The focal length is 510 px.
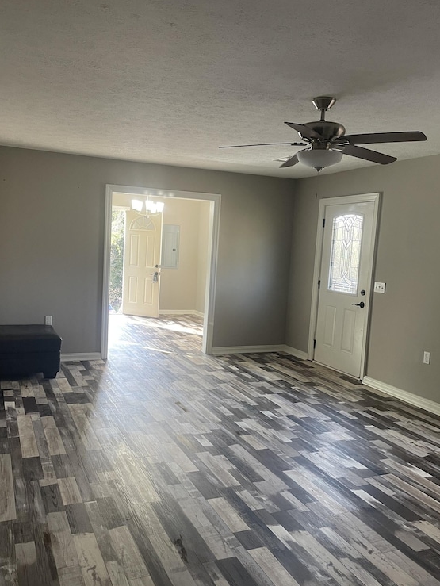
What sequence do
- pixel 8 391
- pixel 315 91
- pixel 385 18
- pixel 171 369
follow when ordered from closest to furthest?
pixel 385 18 → pixel 315 91 → pixel 8 391 → pixel 171 369

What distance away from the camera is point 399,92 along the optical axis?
10.3 feet

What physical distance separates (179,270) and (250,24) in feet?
27.6

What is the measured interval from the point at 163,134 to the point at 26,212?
84.9 inches

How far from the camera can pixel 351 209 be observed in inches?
245

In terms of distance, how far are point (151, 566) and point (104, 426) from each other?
73.1 inches

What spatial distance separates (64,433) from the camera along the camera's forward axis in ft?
12.7

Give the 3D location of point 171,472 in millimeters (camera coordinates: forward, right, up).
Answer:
(3351, -322, -1191)

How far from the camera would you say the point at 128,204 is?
984 cm

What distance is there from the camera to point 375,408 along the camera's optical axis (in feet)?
16.5

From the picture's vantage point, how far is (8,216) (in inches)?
227

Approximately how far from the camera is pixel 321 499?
3.12 meters

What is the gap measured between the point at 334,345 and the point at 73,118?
4.14 m

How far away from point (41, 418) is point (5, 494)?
51.3 inches

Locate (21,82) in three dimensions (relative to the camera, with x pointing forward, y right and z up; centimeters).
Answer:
(331, -129, 136)

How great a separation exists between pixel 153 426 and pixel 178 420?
0.85 ft

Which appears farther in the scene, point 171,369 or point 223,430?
point 171,369

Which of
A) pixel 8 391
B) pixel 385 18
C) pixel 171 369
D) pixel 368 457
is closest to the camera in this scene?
pixel 385 18

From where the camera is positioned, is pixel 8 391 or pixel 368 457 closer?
pixel 368 457

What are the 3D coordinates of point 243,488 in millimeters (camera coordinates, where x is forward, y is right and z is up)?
(3188, 150, -1230)

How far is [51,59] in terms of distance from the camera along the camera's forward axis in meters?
2.84

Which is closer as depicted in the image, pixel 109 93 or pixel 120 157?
pixel 109 93

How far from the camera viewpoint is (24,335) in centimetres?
529
